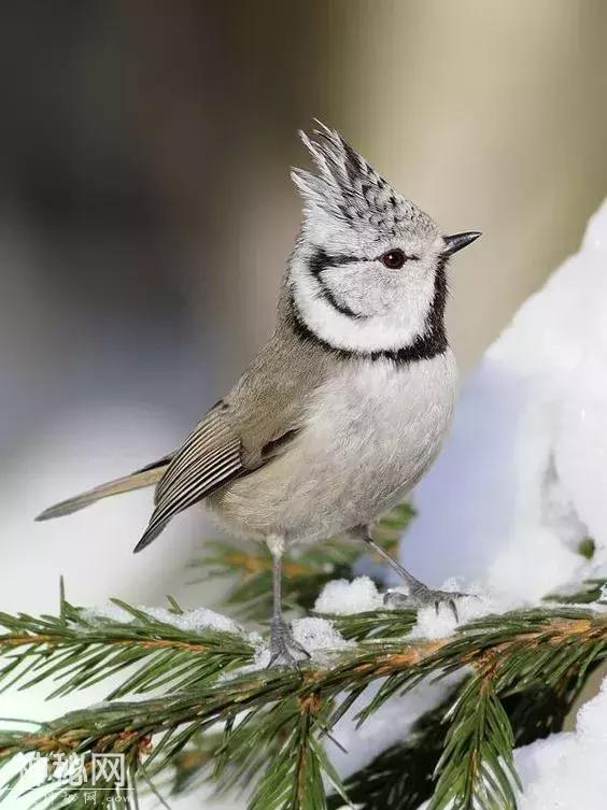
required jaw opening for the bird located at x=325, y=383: 37 mm
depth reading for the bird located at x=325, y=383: 284 mm
